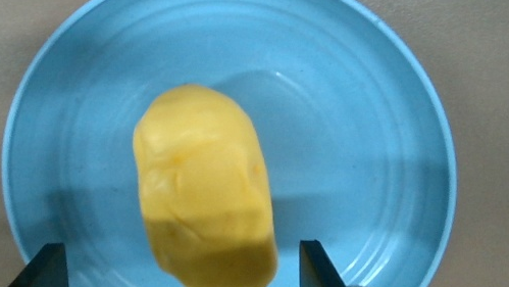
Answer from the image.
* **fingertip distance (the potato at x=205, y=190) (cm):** 4
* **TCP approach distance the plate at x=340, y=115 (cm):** 2
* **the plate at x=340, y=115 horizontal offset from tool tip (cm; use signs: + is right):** +7
